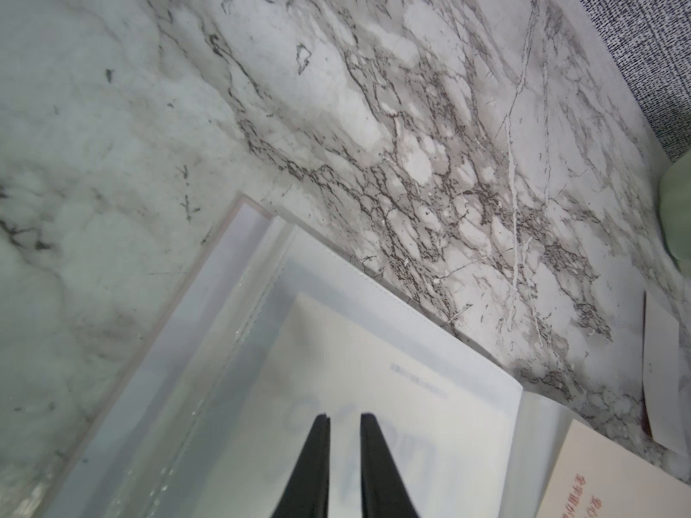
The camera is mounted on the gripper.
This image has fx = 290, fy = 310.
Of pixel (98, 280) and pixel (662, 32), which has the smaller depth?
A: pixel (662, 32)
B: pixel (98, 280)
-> B
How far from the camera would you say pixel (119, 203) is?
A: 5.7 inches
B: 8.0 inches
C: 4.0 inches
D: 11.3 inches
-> C
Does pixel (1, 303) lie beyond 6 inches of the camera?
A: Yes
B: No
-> B
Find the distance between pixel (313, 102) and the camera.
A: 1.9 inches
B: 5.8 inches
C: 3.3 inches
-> B
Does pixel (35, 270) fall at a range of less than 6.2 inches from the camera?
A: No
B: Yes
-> B
